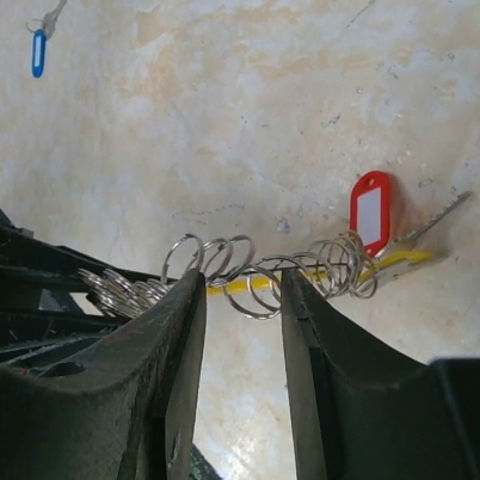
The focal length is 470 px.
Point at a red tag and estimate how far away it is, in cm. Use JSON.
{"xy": [370, 195], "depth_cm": 22.4}
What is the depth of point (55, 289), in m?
0.206
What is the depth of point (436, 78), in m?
0.214
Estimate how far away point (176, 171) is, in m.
0.331
